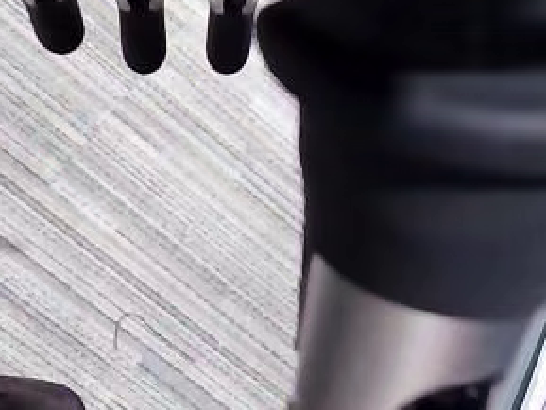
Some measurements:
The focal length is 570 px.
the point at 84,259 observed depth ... 57.4 centimeters.
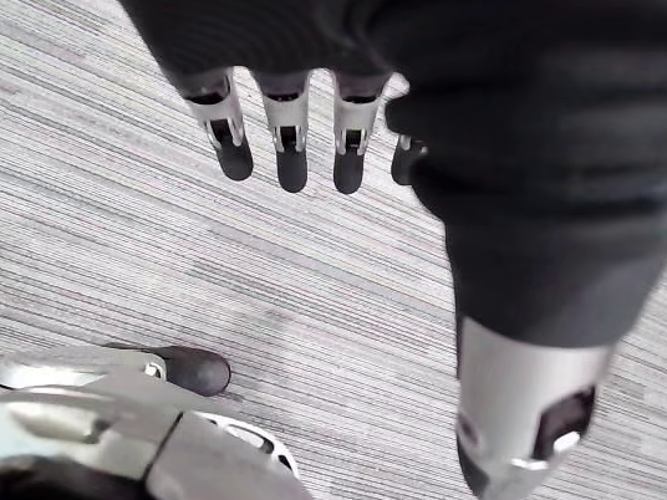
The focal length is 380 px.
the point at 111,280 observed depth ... 48.7 centimeters.
